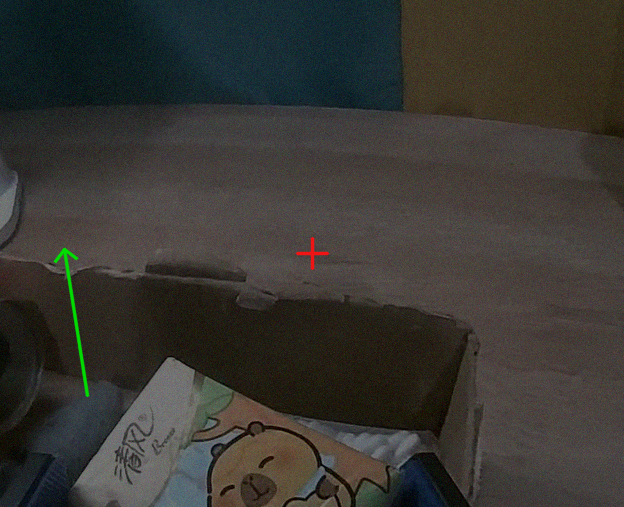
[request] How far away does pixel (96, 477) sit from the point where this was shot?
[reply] 10.8 centimeters
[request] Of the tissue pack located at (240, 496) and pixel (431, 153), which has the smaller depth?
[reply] the tissue pack located at (240, 496)
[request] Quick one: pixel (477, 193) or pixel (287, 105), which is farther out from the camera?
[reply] pixel (287, 105)
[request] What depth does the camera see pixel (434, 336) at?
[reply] 17.0 centimeters
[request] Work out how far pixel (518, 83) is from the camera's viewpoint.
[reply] 38.0 centimeters
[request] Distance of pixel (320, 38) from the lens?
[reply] 39.6 centimeters
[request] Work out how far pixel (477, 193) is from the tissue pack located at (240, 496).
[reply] 27.7 centimeters
